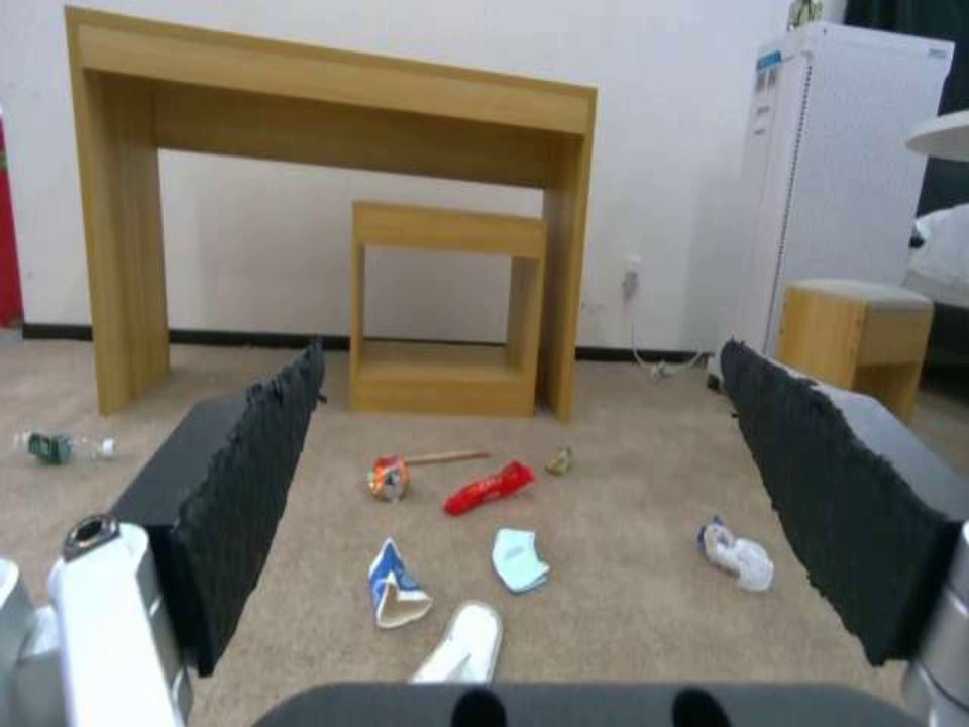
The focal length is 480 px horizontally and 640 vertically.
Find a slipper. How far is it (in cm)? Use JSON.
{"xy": [465, 654], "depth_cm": 68.0}
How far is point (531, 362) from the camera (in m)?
1.55
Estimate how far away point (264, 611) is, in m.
0.77
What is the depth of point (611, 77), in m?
2.03
